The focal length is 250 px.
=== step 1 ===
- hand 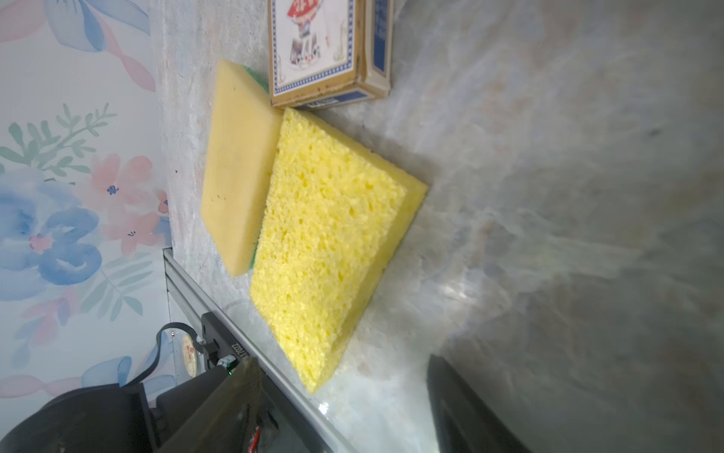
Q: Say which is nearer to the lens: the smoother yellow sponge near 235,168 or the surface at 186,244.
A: smoother yellow sponge near 235,168
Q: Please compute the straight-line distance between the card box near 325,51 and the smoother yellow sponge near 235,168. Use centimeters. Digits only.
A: 9.0
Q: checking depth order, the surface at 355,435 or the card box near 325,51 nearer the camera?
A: card box near 325,51
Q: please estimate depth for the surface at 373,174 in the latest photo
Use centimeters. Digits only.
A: 9.1
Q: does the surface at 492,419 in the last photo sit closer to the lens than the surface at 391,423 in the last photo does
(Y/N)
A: Y
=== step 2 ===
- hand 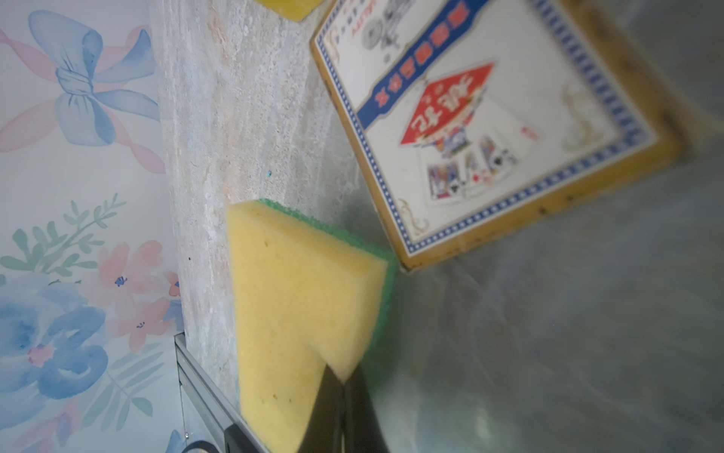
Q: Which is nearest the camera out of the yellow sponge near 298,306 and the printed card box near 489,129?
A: printed card box
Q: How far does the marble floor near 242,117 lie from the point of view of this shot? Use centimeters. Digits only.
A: 17.5
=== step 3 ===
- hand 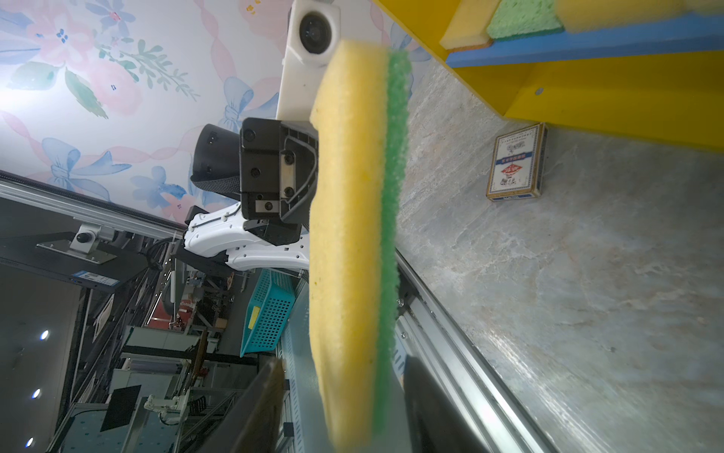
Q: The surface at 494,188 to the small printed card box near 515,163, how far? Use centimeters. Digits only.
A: 3.7
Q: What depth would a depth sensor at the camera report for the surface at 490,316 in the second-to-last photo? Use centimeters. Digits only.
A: 7.7
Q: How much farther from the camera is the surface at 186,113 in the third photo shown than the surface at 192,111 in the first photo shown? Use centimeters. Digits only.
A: 30.7
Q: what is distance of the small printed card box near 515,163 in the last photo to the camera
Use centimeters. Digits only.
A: 33.1
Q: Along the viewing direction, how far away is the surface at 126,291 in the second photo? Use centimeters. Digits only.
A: 35.3
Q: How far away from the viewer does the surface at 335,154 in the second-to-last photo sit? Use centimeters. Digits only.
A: 11.6
